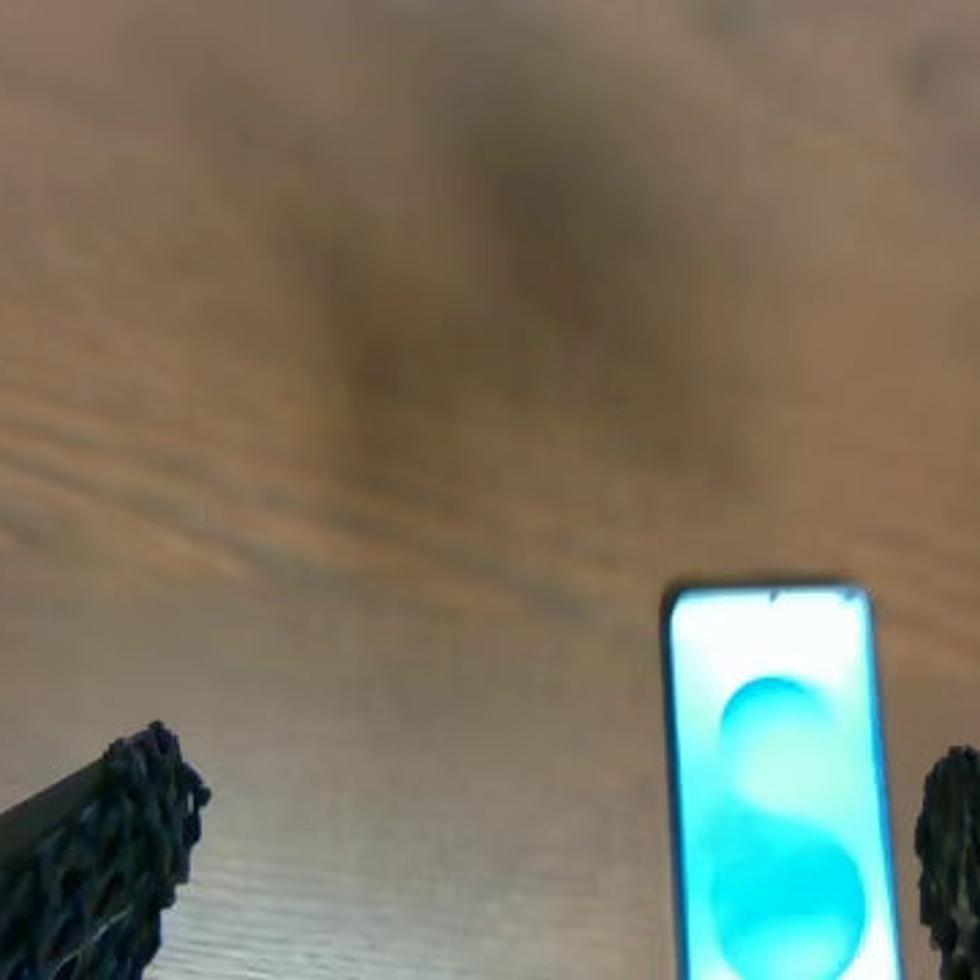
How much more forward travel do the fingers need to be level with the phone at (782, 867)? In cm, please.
13.3cm
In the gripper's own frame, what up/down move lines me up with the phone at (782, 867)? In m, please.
0.164m down
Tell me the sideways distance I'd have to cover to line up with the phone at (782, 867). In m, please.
0.074m right
